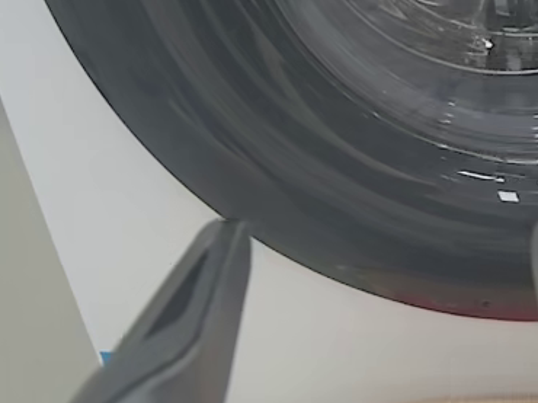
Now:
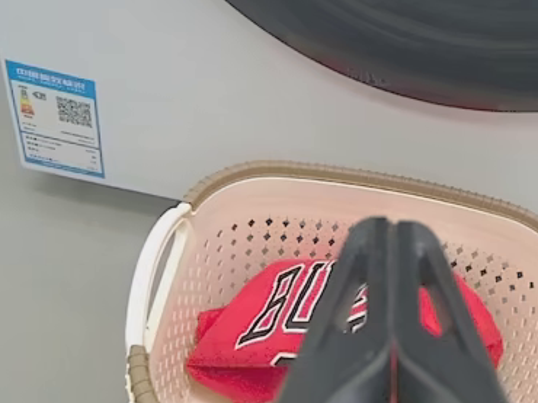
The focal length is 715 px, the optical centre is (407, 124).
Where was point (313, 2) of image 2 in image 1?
[391, 244]
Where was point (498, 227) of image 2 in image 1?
out of view
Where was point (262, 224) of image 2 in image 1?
out of view
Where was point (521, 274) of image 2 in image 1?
out of view
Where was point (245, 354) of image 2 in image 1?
out of view
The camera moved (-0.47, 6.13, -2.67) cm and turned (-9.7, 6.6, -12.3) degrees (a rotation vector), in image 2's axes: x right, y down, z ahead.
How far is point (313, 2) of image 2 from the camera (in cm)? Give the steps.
Match in image 1: (391, 244)
Lens distortion: small
With the camera's turn undone = (391, 244) rotated by (9.7, -6.6, 12.3) degrees = (297, 108)
Disparity in y = 108 - 2 = 106 px
Pixels from centre = 108 - 124 = -16 px
Depth = (focal length × move down - pixels from centre × move ahead) / disparity = (715 × 6.13 - (-16) × (-2.67)) / 106 = (4382.95 - 42.72) / 106 = 4340.23 / 106 = 40.9 cm
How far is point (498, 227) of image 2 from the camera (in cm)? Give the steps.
Match in image 1: out of view, so can't triangulate
Estimated depth ≈ 50.6 cm
